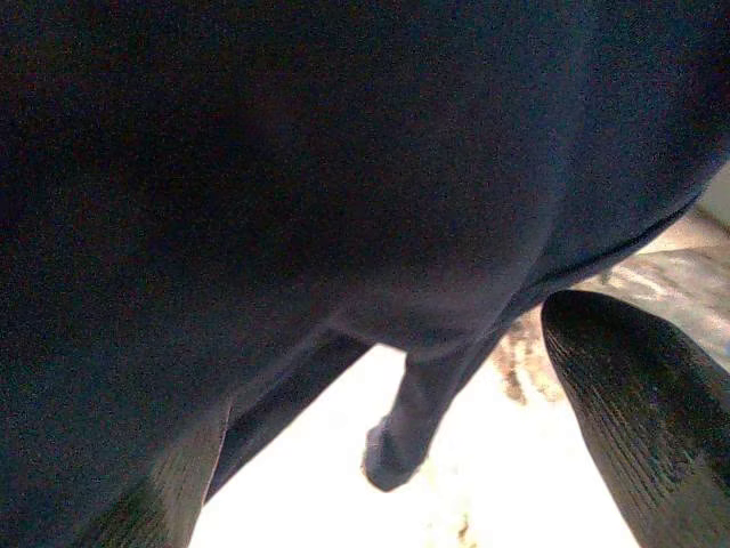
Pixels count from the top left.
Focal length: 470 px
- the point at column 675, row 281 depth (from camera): 0.905 m.
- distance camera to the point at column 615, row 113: 0.082 m.
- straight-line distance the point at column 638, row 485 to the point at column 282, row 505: 0.690 m.
